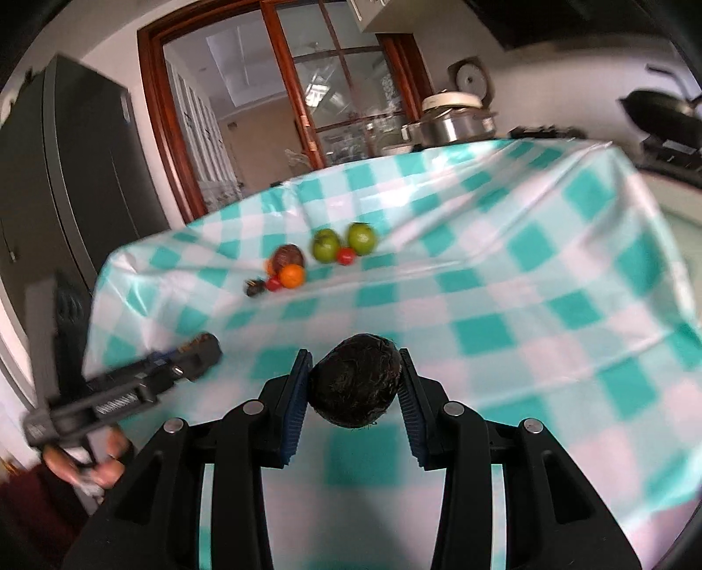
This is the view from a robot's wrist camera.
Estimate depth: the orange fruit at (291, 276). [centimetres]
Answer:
44.0 centimetres.
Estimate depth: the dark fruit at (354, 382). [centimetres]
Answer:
9.8 centimetres.
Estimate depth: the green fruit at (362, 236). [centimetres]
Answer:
47.3 centimetres.
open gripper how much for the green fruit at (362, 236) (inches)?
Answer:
2.0 inches.
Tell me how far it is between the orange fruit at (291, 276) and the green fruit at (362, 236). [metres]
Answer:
0.143 metres.
